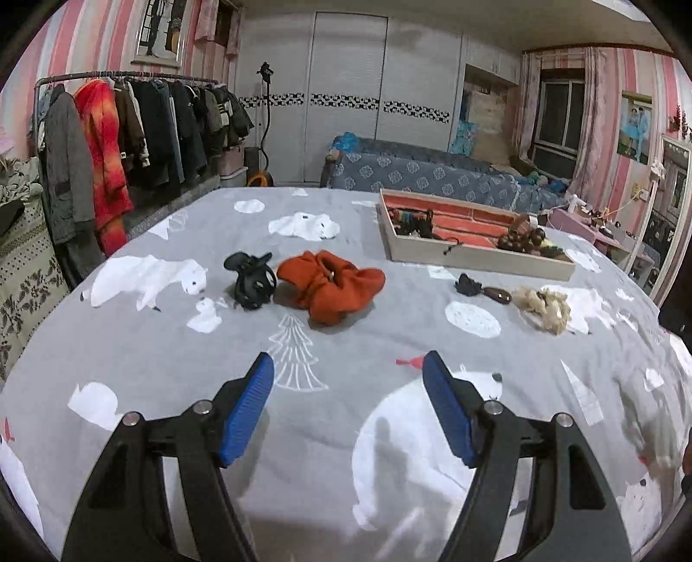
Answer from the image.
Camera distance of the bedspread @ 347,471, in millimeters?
125 mm from the camera.
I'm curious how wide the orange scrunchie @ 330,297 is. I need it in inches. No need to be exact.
Best guess: 3 in.
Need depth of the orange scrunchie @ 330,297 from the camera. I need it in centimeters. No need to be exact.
21 cm or so.
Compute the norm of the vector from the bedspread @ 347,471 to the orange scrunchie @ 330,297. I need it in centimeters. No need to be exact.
It comes to 13 cm.
